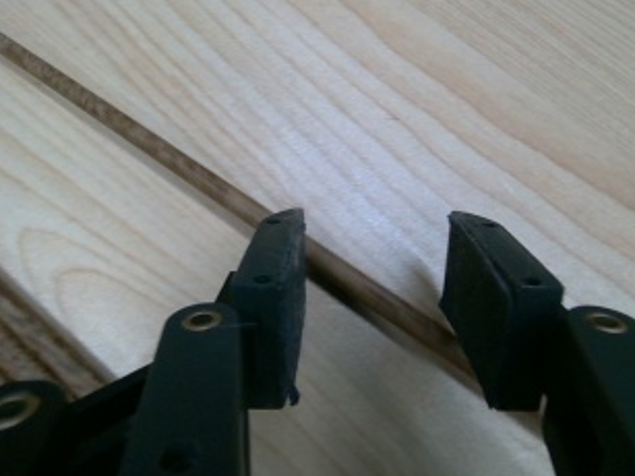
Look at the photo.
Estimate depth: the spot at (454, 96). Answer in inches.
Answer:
about 5.3 inches
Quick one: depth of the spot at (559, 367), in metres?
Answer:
about 0.068 metres
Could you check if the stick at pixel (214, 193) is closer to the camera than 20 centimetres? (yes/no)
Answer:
yes
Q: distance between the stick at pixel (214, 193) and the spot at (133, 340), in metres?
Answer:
about 0.041 metres
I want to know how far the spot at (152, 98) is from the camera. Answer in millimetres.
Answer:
about 129 millimetres
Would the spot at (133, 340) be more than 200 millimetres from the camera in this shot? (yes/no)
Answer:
no
